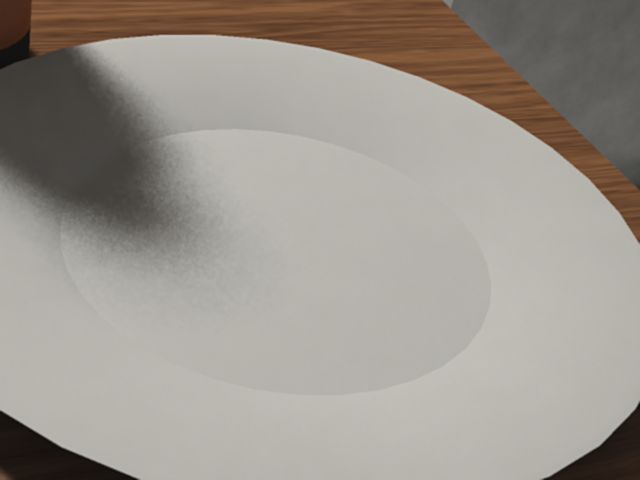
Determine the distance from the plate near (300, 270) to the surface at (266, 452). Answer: Roughly 8.5 cm
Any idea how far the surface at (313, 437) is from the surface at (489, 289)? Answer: Roughly 9.8 cm
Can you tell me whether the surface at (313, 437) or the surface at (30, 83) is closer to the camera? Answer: The surface at (313, 437)
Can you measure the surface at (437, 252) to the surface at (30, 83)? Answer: Roughly 14.7 cm
